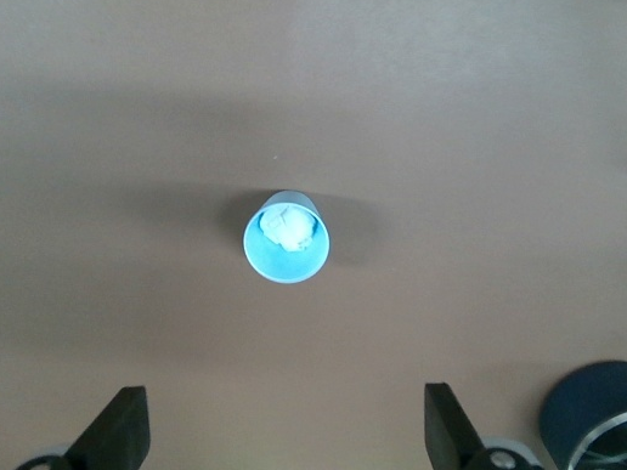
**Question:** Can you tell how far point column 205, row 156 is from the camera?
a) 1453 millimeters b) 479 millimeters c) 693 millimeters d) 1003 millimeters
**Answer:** b) 479 millimeters

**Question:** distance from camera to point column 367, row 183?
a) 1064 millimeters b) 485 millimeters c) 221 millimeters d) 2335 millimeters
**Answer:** b) 485 millimeters

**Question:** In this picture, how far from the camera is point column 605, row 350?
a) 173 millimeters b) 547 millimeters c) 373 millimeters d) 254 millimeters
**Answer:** b) 547 millimeters

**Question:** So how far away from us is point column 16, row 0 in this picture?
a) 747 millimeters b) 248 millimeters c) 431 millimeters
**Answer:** c) 431 millimeters

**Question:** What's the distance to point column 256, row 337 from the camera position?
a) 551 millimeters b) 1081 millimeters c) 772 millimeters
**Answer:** a) 551 millimeters

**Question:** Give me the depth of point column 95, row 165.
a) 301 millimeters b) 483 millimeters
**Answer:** b) 483 millimeters

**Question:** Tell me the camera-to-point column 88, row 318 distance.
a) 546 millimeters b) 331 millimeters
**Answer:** a) 546 millimeters

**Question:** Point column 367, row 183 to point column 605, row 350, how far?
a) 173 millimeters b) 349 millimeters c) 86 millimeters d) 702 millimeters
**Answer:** b) 349 millimeters

